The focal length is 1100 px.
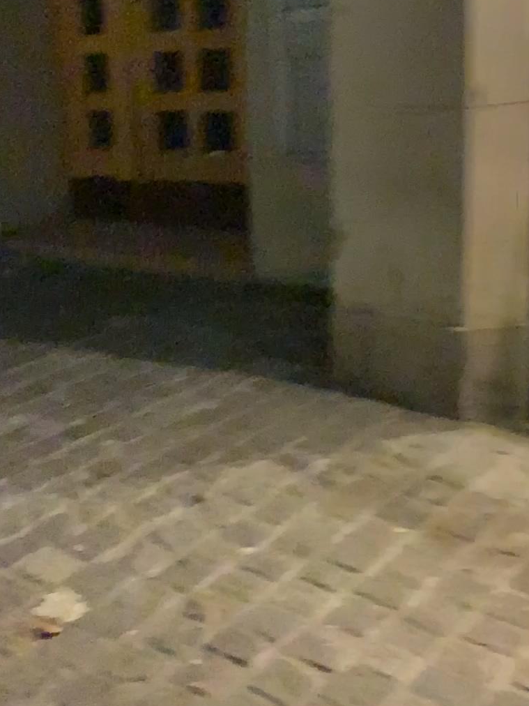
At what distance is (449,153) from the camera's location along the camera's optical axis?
261 cm

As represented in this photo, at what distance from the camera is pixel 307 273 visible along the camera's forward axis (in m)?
3.61

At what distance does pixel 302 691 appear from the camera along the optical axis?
5.89 ft

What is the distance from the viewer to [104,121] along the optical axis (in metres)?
4.51

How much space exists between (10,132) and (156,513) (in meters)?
2.71

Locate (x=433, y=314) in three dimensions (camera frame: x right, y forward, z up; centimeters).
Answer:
(42, 275, 9)

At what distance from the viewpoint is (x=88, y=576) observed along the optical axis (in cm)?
212

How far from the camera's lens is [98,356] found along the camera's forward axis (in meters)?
3.24

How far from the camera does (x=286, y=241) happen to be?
358 cm

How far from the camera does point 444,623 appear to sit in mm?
1972

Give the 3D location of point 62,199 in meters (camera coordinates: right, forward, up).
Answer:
(-0.88, 4.76, 0.67)

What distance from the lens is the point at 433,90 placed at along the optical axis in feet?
8.49

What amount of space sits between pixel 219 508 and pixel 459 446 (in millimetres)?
631

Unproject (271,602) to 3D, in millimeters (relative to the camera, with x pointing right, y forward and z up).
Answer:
(12, 2041, -458)
